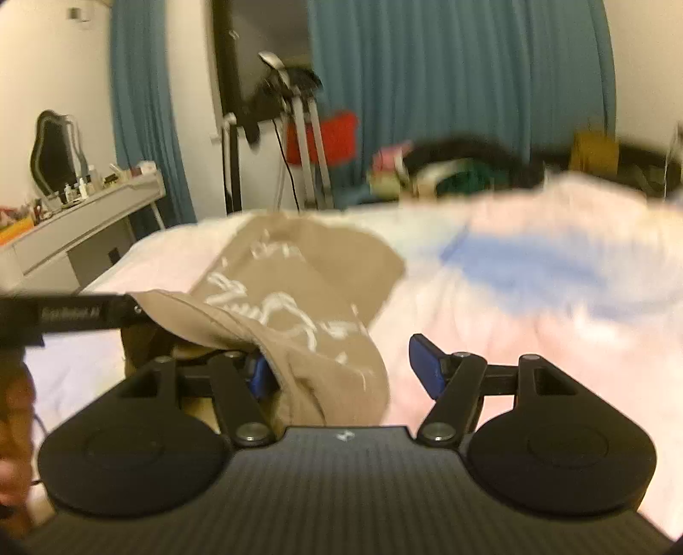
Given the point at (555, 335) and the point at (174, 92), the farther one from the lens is the point at (174, 92).
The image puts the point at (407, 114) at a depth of 59.0 in.
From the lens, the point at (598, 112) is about 50.8 in away.
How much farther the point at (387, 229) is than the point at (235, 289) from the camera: 10.5 in.
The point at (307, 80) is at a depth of 46.5 in.
